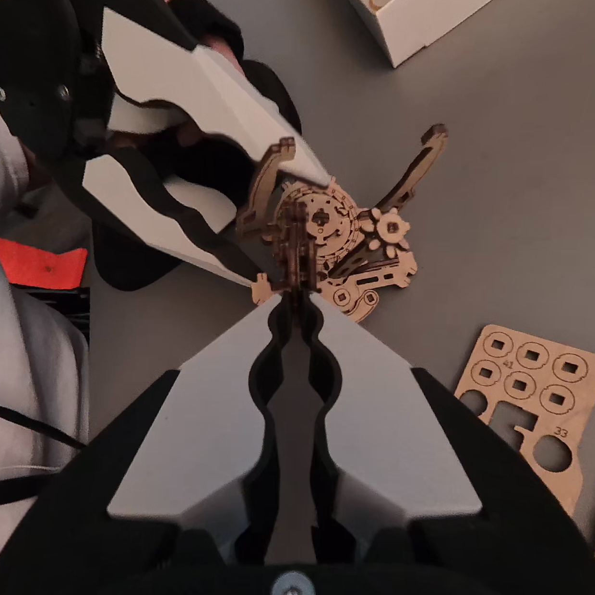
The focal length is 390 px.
Let me check the distance from the point at column 586, row 508 to the point at column 565, row 132.
A) 15 cm B) 10 cm
A) 15 cm

Distance of the grey table at column 587, row 176 from the lens?
A) 27 cm B) 16 cm C) 83 cm D) 48 cm
B) 16 cm

The point at column 505, row 160 vs the point at column 246, row 434, which is nearer the lens?
A) the point at column 505, row 160 B) the point at column 246, row 434
B) the point at column 246, row 434

Please compute the straight-line distance between the grey table at column 587, row 176 and the point at column 209, row 500.
A) 18 cm B) 25 cm C) 36 cm D) 50 cm
A) 18 cm

So how far away from us is the point at column 209, row 500 in this picture?
A) 24 cm B) 10 cm C) 15 cm D) 6 cm
D) 6 cm

Estimate how far from the lens the point at column 565, row 132 is.
A) 8 cm B) 35 cm C) 4 cm D) 17 cm
D) 17 cm

What's the depth to the point at column 524, row 230?
A) 16 cm B) 34 cm C) 70 cm
A) 16 cm

